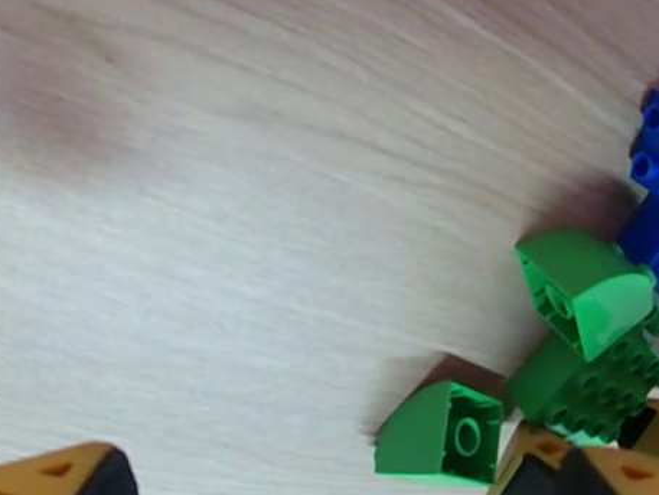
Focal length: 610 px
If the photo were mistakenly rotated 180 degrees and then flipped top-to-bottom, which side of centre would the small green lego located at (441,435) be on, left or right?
left
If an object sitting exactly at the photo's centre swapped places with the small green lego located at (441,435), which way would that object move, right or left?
right
